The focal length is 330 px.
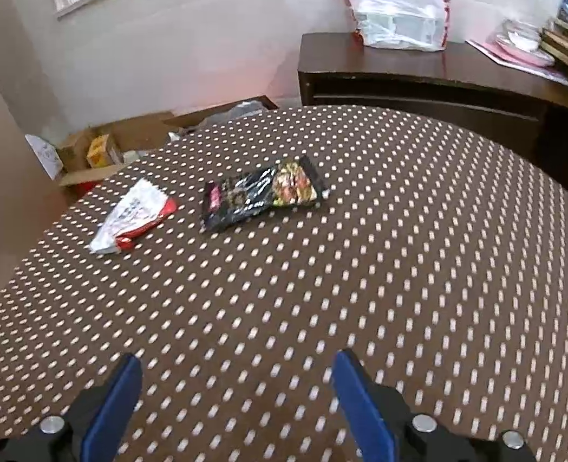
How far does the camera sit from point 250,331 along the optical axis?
0.575 feet

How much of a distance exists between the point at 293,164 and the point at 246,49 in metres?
0.891

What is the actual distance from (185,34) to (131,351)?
106.4 centimetres

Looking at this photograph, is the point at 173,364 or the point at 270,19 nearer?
the point at 173,364

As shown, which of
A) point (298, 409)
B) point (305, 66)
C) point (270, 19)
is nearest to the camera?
point (298, 409)

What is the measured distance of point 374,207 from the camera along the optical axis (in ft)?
0.764

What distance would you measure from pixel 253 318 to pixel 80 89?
1.318 metres

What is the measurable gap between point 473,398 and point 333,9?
1031 mm

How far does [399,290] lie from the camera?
184 millimetres

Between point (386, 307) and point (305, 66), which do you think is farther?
point (305, 66)

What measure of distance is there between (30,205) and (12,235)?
0.122 m

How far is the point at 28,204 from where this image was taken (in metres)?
0.812

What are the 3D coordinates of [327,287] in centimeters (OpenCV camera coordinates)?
(2.5, 3.2, 19.0)

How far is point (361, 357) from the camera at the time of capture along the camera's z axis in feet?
0.519

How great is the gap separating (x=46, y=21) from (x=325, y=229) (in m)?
1.327

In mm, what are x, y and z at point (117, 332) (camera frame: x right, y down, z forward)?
(-101, 61, 179)

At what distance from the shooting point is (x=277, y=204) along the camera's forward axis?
0.233 meters

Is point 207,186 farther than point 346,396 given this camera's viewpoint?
Yes

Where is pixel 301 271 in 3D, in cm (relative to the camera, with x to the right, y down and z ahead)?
(1.1, 2.4, 20.0)

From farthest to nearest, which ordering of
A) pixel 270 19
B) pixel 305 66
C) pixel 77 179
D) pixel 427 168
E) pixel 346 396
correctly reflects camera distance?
pixel 77 179, pixel 270 19, pixel 305 66, pixel 427 168, pixel 346 396

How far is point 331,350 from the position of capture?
163 mm

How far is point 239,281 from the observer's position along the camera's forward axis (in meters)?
0.198

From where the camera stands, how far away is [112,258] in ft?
0.730
